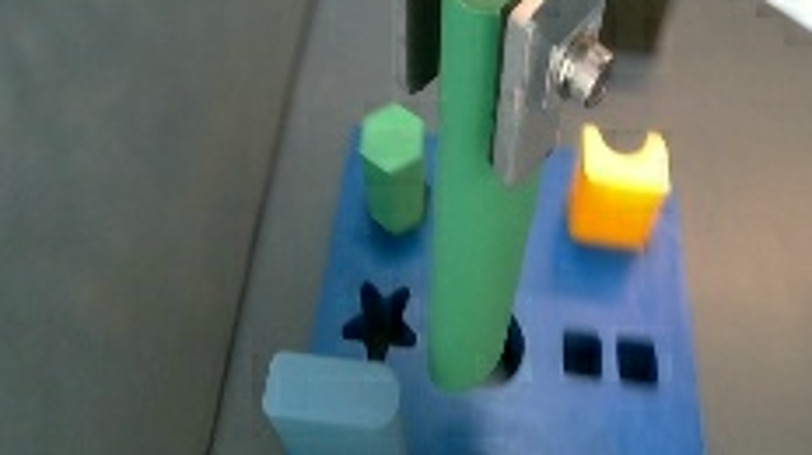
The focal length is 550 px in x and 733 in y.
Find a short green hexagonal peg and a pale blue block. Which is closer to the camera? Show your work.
Short green hexagonal peg: at (393, 141), depth: about 33.0 cm
Pale blue block: at (341, 425), depth: about 20.9 cm
Compare the depths: 20.9 < 33.0
Answer: pale blue block
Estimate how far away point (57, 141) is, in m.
0.322
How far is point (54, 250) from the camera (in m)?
0.307
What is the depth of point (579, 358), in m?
0.350
